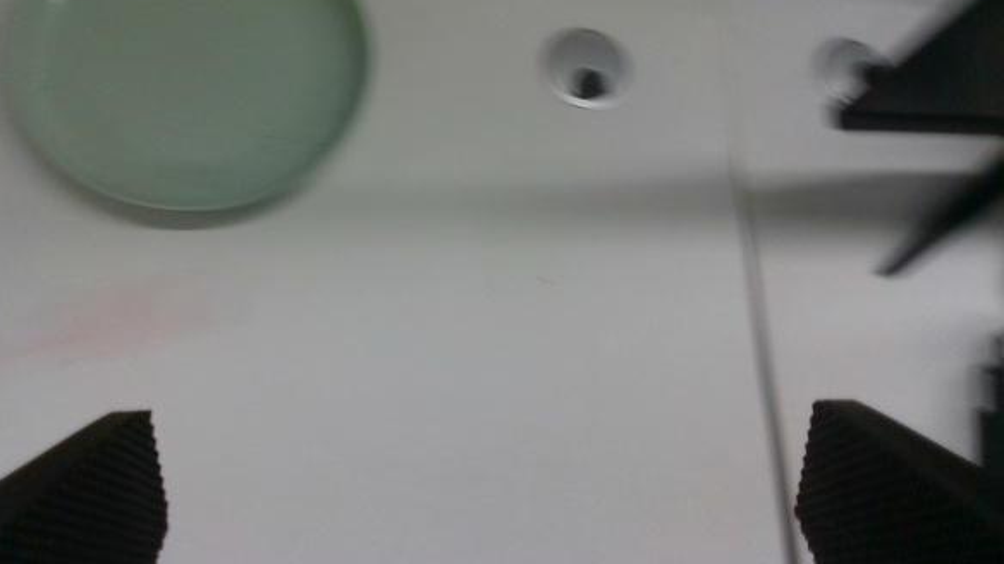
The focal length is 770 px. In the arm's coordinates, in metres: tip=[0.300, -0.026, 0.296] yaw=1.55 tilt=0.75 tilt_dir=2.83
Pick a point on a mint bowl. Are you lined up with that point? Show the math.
Mint bowl: at (186, 73)
Going straight down, the gripper lands at: (320, 526)
Offset right in the picture ≈ -0.087 m
Offset up in the picture ≈ 0.234 m
Picture right, in the arm's axes = (cos(yaw), sin(yaw)) = (cos(1.55), sin(1.55)) = (0.021, 1.000)
Picture up, in the arm's axes = (-sin(yaw), cos(yaw)) = (-1.000, 0.021)
Move = offset right × picture right + offset up × picture up = -0.087 × (0.021, 1.000) + 0.234 × (-1.000, 0.021) = (-0.236, -0.082) m
Goal = tip + move = (0.300, -0.026) + (-0.236, -0.082) = (0.064, -0.108) m
Length of the move = √((-0.236)² + (-0.082)²) = 0.250 m
Lined up (within 0.02 m)? 0.250 ≥ 0.02, so no
